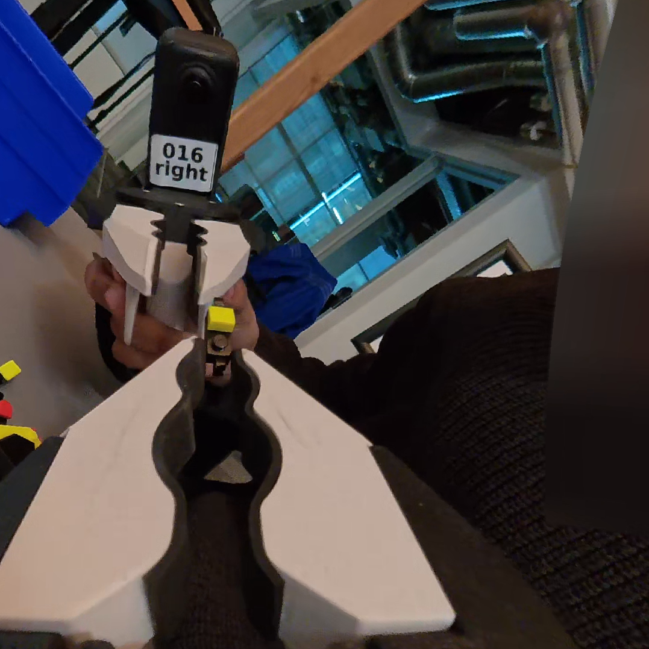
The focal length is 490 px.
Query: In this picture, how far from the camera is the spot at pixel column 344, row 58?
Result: Roughly 279.6 cm
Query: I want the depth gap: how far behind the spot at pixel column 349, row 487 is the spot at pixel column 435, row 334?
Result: Roughly 28.5 cm
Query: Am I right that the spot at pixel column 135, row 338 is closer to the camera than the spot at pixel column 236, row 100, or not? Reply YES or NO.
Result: YES
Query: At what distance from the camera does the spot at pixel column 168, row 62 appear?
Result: Roughly 26.8 cm
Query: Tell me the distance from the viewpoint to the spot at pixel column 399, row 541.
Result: Roughly 7.5 cm
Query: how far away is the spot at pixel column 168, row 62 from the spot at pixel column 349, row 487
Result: Roughly 26.2 cm
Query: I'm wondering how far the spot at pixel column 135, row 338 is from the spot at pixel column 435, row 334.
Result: Roughly 21.0 cm
